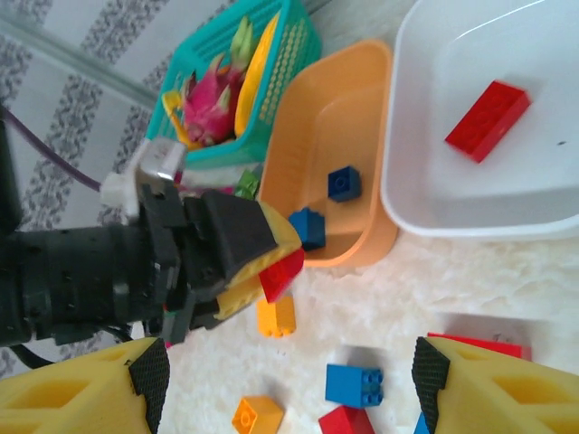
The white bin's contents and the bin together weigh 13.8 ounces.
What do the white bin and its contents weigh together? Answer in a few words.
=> 13.8 ounces
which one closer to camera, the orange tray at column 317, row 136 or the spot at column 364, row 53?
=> the spot at column 364, row 53
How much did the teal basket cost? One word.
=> Unknown
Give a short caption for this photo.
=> Robot gripper among colourful toy bricks
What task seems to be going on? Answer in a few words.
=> Sorting toy bricks into bins
